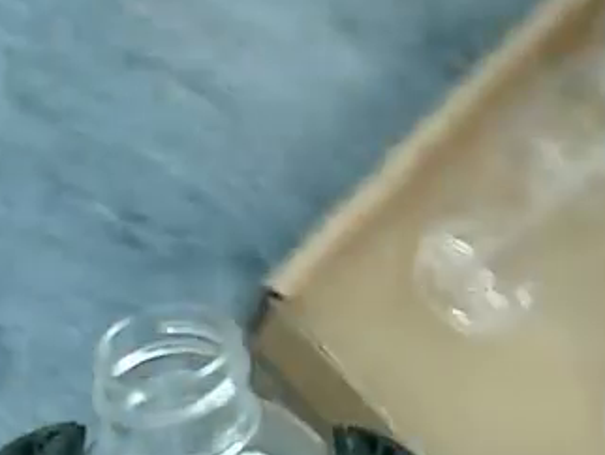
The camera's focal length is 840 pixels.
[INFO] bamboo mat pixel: no bamboo mat visible
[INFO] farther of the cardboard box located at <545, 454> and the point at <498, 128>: the point at <498, 128>
